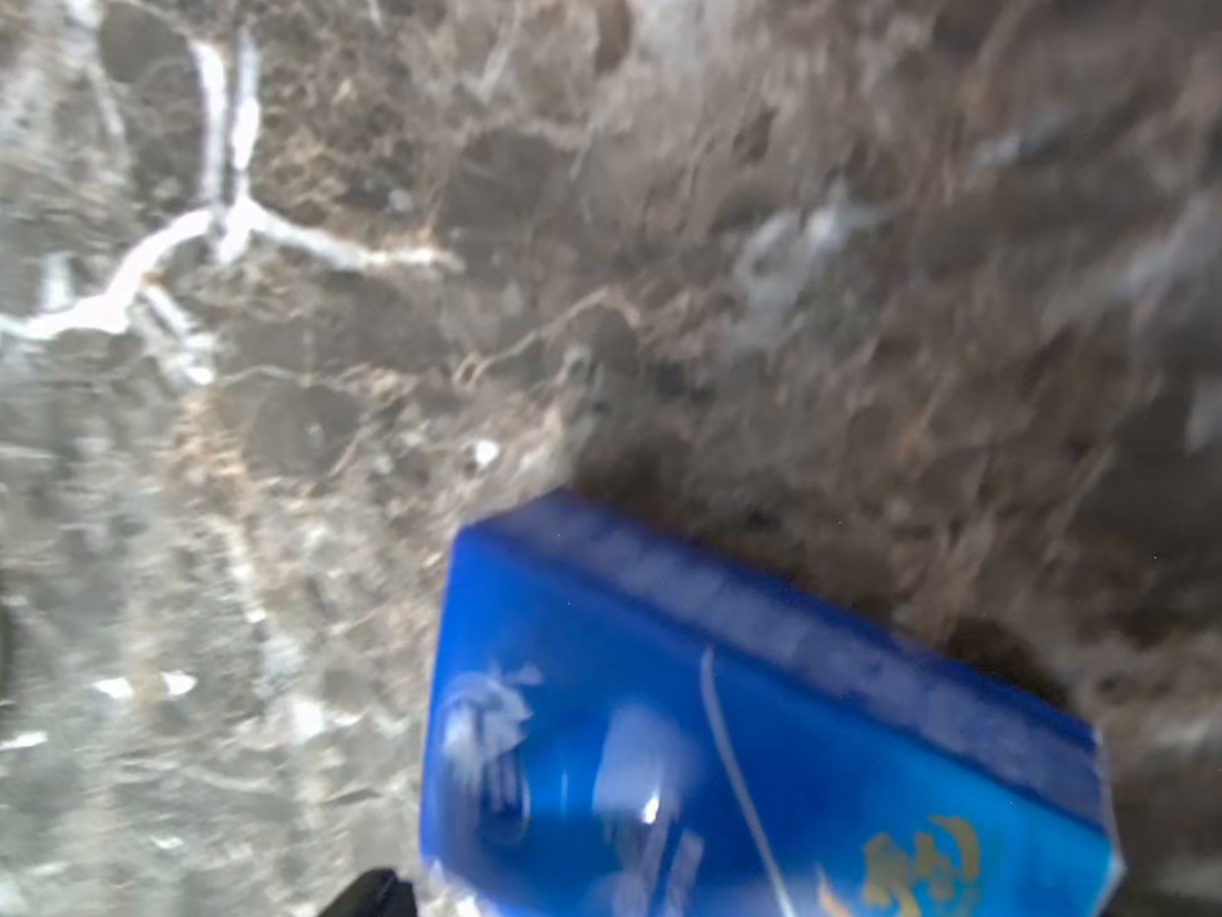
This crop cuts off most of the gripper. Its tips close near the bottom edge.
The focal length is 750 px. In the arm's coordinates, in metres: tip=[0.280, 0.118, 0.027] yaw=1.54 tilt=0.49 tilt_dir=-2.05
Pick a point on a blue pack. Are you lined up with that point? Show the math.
Blue pack: at (790, 829)
Spot straight below the gripper: (705, 898)
Error right in the image ≈ 0.014 m
Error up in the image ≈ 0.023 m
Image right, in the arm's axes = (cos(yaw), sin(yaw)) = (cos(1.54), sin(1.54)) = (0.031, 1.000)
Image up, in the arm's axes = (-sin(yaw), cos(yaw)) = (-1.000, 0.031)
Move = error right * image right + error up * image up = 0.014 * (0.031, 1.000) + 0.023 * (-1.000, 0.031) = (-0.023, 0.015) m
Target = tip + move = (0.280, 0.118) + (-0.023, 0.015) = (0.257, 0.133) m
Distance to move = sqrt((-0.023)^2 + 0.015^2) = 0.027 m
Lined up (within 0.02 m)? 0.027 >= 0.02, so no
